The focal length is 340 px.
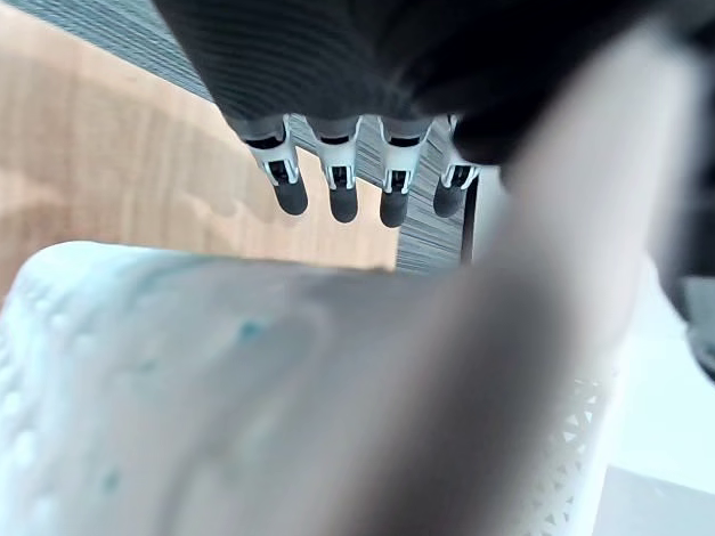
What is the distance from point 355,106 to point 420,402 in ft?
0.166

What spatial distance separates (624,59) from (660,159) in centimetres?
2.2

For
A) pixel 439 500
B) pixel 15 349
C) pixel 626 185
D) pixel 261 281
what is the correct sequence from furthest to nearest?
pixel 15 349 → pixel 261 281 → pixel 626 185 → pixel 439 500

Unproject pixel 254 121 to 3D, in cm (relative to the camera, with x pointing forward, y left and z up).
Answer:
(8.6, 2.5, 3.6)

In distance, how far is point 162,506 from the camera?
1.96 inches

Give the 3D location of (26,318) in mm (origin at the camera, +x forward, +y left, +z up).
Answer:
(113, 107, -16)

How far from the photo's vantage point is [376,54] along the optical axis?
0.046 meters

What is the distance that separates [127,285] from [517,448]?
0.348ft

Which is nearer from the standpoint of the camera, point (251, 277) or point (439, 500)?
point (439, 500)

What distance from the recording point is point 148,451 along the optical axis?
6.7 cm

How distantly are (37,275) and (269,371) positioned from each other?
0.353 feet

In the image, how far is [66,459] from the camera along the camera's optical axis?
0.083m

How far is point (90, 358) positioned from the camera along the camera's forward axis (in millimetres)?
97

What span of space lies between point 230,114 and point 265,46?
0.030m

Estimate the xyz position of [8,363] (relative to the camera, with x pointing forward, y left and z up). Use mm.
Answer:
(112, 113, -31)

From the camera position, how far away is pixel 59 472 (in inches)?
3.14

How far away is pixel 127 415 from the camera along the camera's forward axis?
81mm

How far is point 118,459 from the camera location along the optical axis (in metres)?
0.071

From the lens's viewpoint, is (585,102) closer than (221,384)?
Yes

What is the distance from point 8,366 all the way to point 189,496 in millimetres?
108

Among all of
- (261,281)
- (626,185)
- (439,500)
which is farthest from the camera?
(261,281)

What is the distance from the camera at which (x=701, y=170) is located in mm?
66

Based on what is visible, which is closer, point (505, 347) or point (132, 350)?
point (505, 347)
